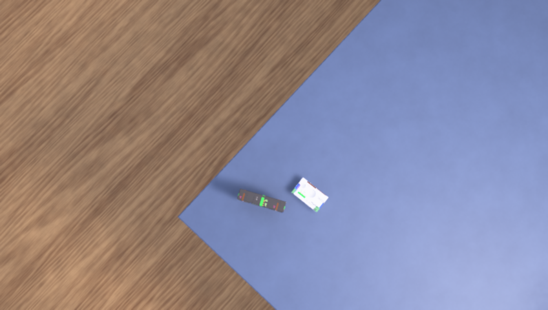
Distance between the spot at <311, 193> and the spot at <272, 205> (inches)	3.7
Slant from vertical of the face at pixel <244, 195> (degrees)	90
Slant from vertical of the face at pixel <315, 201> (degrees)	90
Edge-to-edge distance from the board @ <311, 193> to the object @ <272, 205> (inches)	0.9
